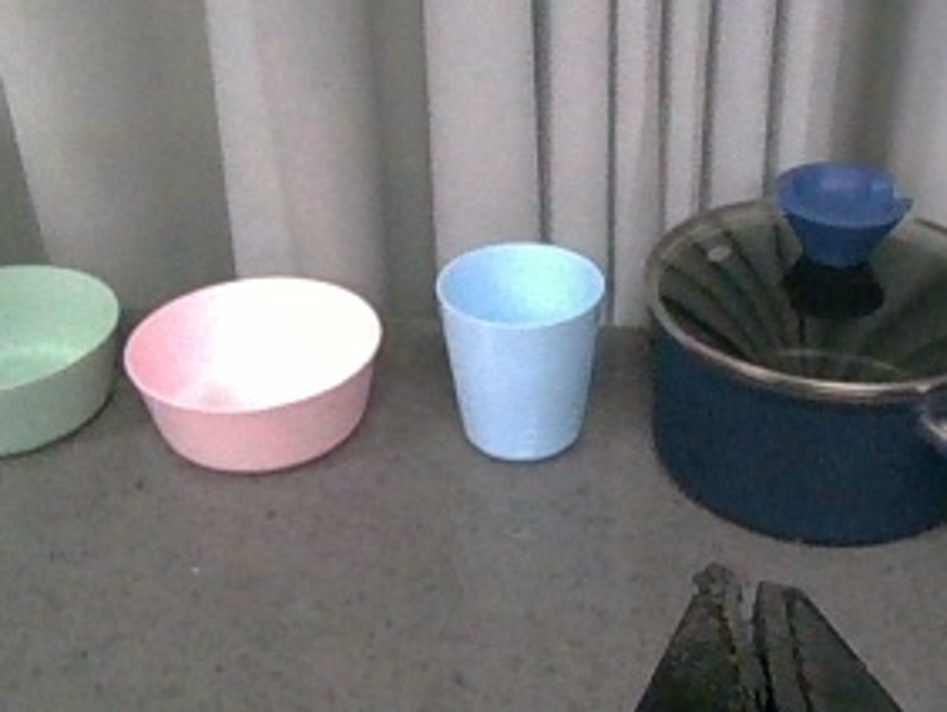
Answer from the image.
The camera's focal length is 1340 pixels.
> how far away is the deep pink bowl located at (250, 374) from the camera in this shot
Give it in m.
0.667
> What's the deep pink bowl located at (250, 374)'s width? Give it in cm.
11.4
